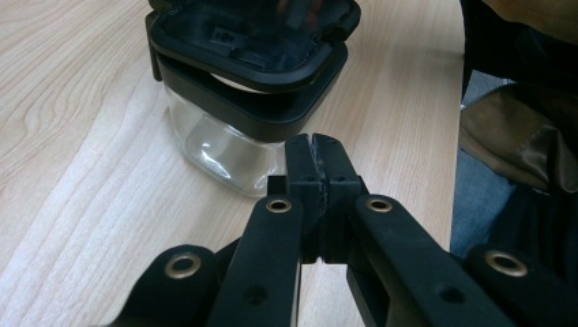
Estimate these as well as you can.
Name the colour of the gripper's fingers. The gripper's fingers are black.
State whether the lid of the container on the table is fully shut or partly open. The lid is partly open.
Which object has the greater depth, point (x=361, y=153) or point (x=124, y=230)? point (x=361, y=153)
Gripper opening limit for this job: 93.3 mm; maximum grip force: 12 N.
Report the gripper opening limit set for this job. The gripper opening limit is 93.3 mm.
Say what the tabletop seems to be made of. The tabletop seems to be made of light wood or a wood-look laminate.
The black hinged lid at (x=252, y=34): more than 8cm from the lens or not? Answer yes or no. yes
